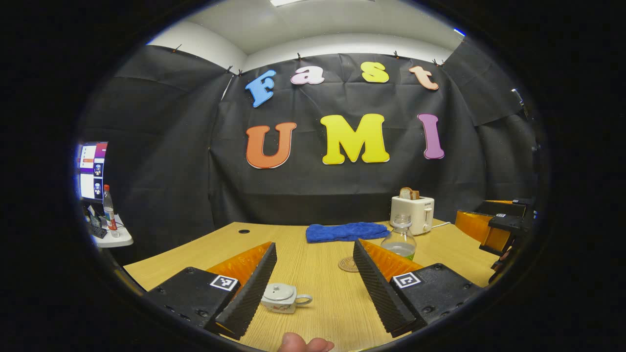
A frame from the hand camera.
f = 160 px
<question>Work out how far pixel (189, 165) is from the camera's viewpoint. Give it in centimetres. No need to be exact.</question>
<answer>73 centimetres</answer>
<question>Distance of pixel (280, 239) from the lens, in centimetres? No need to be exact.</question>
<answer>57 centimetres</answer>
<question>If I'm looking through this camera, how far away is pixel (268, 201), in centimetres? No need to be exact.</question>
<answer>79 centimetres</answer>
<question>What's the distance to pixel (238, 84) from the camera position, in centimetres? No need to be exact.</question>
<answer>90 centimetres</answer>
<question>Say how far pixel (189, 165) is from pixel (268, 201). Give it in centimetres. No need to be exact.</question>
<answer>56 centimetres</answer>
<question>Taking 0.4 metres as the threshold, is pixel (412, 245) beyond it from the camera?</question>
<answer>no</answer>
